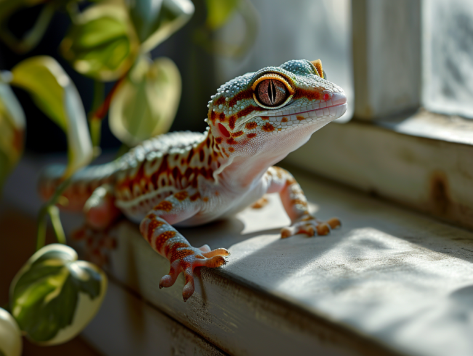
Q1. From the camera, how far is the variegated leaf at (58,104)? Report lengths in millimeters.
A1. approx. 196 mm

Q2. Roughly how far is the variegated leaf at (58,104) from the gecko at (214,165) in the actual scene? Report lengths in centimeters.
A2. approx. 5.1 cm

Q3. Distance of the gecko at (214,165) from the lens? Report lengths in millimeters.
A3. approx. 179 mm

